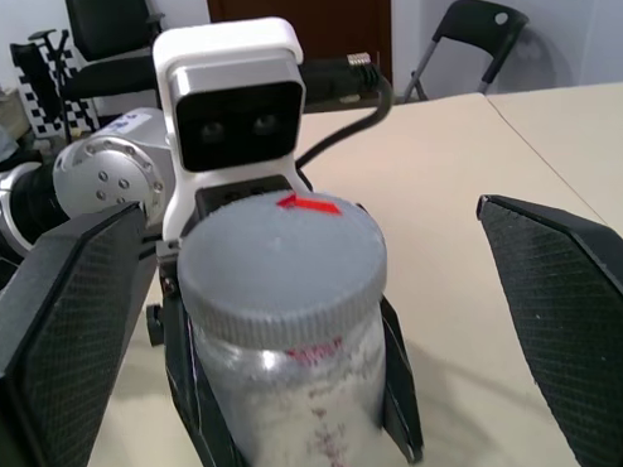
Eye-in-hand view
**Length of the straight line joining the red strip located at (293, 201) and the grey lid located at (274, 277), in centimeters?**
3.0 centimeters

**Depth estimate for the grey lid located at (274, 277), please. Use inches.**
3.9 inches

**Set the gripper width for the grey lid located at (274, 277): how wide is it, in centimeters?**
4.5 centimeters

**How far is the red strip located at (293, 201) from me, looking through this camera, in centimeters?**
12.6 centimeters

